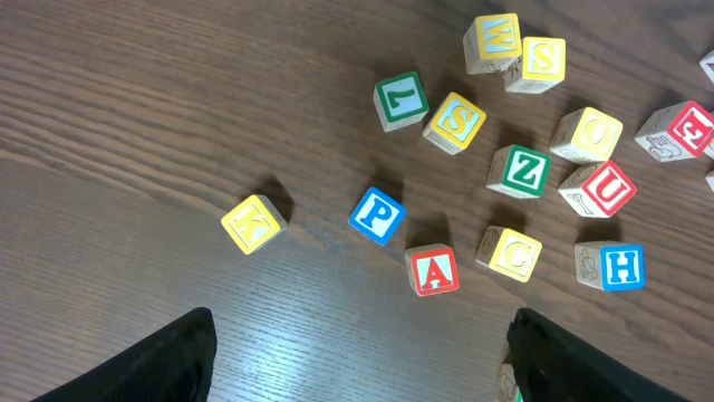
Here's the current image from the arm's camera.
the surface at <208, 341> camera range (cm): 9.4
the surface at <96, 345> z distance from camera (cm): 27.0
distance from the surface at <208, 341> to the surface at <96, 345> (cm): 24.7
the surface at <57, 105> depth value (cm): 27.2
